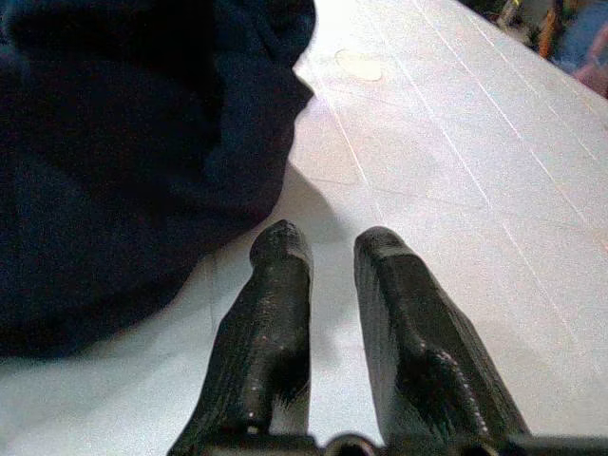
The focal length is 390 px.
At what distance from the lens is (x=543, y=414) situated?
190 mm

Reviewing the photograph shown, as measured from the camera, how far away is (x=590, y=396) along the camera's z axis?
0.677ft

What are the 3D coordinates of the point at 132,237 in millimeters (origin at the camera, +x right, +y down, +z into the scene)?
(-56, 5, 126)

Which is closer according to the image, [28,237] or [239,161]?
[28,237]

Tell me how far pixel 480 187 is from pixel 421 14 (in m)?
0.285

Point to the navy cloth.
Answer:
(123,161)

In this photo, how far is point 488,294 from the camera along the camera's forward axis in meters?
0.225

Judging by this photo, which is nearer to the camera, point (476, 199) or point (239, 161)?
point (239, 161)

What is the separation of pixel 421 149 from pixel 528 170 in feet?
0.362

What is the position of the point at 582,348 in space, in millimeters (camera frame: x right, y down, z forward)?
(163, 73, 225)

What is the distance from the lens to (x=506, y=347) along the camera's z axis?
20.6cm

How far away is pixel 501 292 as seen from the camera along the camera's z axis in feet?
0.754

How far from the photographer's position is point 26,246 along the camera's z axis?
10.9 centimetres

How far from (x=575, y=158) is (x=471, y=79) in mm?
127

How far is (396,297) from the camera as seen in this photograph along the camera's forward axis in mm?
68

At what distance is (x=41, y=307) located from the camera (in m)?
0.120

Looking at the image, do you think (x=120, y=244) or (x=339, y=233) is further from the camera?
(x=339, y=233)

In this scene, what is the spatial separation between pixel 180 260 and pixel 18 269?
0.048m
